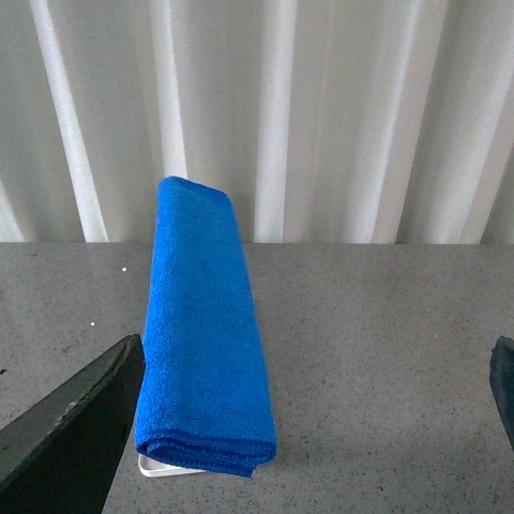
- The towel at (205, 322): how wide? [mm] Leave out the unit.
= 93
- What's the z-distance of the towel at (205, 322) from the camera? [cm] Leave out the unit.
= 33.9
